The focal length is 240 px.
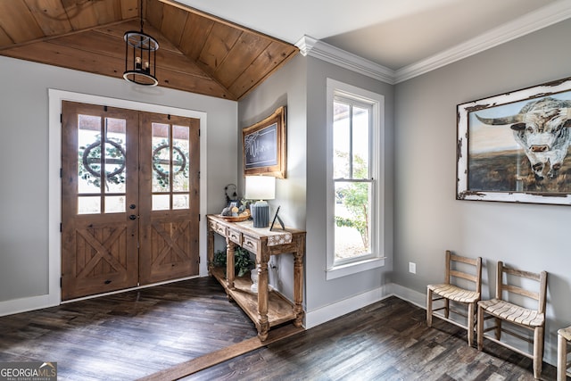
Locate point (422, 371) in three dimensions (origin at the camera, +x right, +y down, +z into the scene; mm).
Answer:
(1006, 1331, 1753)

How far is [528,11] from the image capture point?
1.85 metres

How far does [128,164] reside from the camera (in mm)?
3031

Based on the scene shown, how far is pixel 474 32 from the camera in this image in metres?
2.13

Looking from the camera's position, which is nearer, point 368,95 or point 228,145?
point 368,95

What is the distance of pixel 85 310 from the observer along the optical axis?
2.56m

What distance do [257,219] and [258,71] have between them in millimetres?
1792

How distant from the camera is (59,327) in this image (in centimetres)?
225

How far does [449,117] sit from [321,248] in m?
1.87

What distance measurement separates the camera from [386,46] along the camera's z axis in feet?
7.81

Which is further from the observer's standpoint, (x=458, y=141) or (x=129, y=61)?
(x=129, y=61)

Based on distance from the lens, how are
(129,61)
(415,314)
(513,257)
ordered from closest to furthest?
1. (513,257)
2. (415,314)
3. (129,61)

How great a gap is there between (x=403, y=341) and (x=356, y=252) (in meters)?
0.91

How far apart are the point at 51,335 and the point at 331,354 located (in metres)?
2.48

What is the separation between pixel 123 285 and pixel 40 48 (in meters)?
2.86

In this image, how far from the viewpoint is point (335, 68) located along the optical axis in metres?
2.46

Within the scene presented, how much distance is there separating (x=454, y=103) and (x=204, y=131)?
122 inches

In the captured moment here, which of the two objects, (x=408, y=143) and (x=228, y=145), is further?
(x=228, y=145)

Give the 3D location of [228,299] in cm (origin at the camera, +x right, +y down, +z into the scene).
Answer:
(-66, 127, 279)

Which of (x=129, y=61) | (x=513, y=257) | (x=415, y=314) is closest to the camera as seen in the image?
(x=513, y=257)

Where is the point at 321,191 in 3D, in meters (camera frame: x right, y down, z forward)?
(0.36, 0.01, 2.38)

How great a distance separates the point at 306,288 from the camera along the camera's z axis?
7.47 ft

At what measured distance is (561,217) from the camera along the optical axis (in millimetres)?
1794
